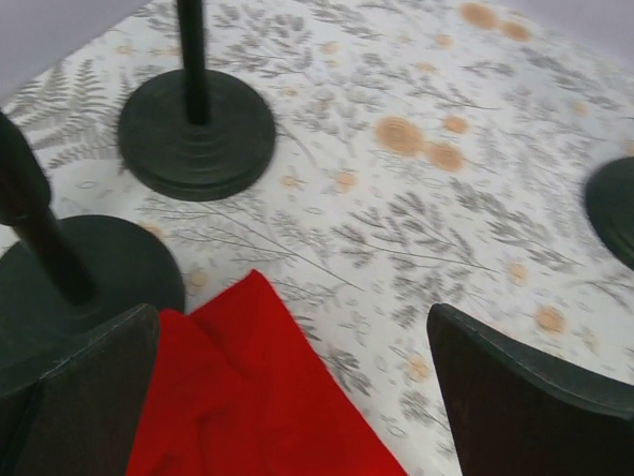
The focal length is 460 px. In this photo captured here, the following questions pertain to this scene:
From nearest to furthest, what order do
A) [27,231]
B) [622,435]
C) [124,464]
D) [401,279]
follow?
1. [622,435]
2. [124,464]
3. [27,231]
4. [401,279]

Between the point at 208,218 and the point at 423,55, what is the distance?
260mm

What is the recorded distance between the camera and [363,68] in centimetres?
40.4

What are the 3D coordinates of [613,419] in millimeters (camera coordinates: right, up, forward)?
(41, -25, 63)

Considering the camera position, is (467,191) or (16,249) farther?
(467,191)

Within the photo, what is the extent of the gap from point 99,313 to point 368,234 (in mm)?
176

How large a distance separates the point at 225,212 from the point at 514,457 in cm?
24.6

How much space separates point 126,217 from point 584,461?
11.03 inches

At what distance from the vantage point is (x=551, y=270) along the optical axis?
333 mm

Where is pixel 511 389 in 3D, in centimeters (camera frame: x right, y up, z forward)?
(3.9, -3.0, 9.2)

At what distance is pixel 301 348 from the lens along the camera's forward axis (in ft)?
0.830

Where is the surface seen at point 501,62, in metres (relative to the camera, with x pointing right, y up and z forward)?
(0.174, 0.165, 0.443)

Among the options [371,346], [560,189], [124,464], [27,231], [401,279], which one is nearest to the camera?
[124,464]

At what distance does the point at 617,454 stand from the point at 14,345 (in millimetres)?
254

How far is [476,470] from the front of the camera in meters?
0.110

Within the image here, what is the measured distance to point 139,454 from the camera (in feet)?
0.664

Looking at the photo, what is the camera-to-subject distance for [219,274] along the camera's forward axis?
284mm

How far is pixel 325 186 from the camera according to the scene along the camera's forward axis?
1.094 ft

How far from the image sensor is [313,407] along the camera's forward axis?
0.786 ft

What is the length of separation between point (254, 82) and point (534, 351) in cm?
32.4

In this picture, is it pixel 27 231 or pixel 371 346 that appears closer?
pixel 27 231

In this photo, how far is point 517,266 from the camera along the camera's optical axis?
0.329 meters
